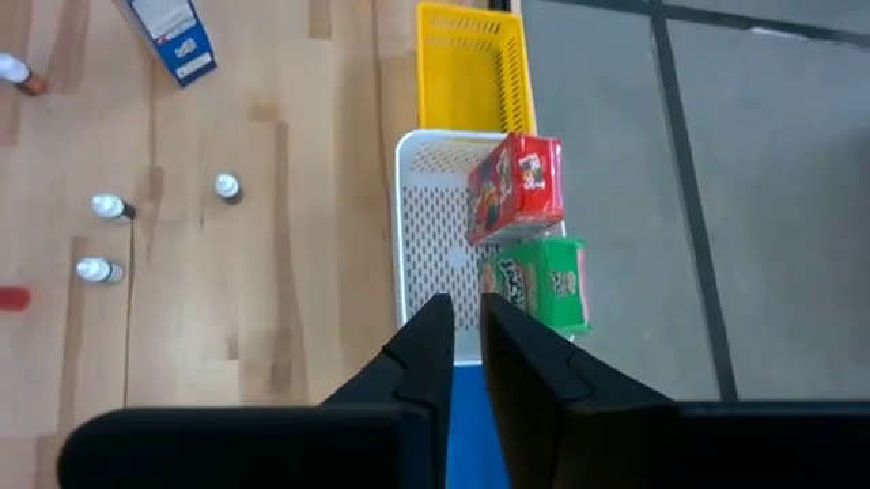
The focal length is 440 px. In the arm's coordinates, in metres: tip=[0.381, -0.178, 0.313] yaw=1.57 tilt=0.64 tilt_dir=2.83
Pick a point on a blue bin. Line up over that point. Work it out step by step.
Blue bin: pixel (468, 406)
Going straight down, the gripper lands at: (368, 342)
Error right in the image ≈ 0.096 m
Error up in the image ≈ -0.059 m
Image right, in the arm's axes = (cos(yaw), sin(yaw)) = (cos(1.57), sin(1.57)) = (0.001, 1.000)
Image up, in the arm's axes = (-sin(yaw), cos(yaw)) = (-1.000, 0.001)
Move = error right · image right + error up · image up = 0.096 · (0.001, 1.000) + (-0.059) · (-1.000, 0.001) = (0.059, 0.096) m
Target = tip + move = (0.381, -0.178) + (0.059, 0.096) = (0.440, -0.082) m
Distance to move = √(0.059² + 0.096²) = 0.113 m
Already lined up (within 0.02 m)? 0.113 ≥ 0.02, so no
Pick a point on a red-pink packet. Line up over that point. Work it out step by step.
Red-pink packet: pixel (517, 189)
Going straight down, the gripper lands at: (368, 342)
Error right in the image ≈ 0.100 m
Error up in the image ≈ 0.114 m
Image right, in the arm's axes = (cos(yaw), sin(yaw)) = (cos(1.57), sin(1.57)) = (0.001, 1.000)
Image up, in the arm's axes = (-sin(yaw), cos(yaw)) = (-1.000, 0.001)
Move = error right · image right + error up · image up = 0.100 · (0.001, 1.000) + 0.114 · (-1.000, 0.001) = (-0.114, 0.100) m
Target = tip + move = (0.381, -0.178) + (-0.114, 0.100) = (0.267, -0.078) m
Distance to move = √((-0.114)² + 0.100²) = 0.152 m
Already lined up (within 0.02 m)? 0.152 ≥ 0.02, so no
